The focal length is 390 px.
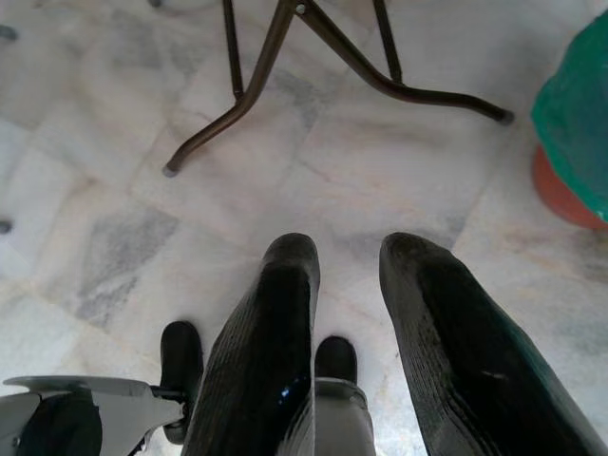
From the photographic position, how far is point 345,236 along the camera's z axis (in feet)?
2.23

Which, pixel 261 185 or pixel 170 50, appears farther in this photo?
pixel 170 50

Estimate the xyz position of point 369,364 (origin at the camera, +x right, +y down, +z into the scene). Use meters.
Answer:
(0.109, 0.227, 0.630)

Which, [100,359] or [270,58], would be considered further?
[100,359]

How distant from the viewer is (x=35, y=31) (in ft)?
2.99

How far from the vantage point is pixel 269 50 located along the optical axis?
48.2 centimetres

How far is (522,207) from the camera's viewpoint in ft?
2.14

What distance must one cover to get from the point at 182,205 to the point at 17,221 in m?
0.37

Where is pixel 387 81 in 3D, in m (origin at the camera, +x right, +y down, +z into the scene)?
(0.121, -0.208, 0.548)

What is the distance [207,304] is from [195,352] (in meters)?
0.09

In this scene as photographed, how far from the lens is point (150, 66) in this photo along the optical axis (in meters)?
0.84

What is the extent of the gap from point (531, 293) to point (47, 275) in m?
0.89

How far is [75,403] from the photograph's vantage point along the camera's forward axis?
33.7 cm

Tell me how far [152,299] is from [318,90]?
50.4 centimetres

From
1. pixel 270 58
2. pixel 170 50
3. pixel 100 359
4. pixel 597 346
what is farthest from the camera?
pixel 170 50

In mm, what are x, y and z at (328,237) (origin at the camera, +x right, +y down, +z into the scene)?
(45, 21, 684)

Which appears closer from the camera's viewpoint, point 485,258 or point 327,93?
point 485,258

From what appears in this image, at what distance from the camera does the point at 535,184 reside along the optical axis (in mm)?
655

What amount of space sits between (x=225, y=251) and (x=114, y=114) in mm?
413

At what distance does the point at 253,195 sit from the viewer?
72.0 centimetres

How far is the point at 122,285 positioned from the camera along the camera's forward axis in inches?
28.44

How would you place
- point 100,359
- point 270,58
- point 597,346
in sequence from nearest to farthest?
point 270,58, point 597,346, point 100,359

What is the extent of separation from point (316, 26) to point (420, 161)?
34.1 cm
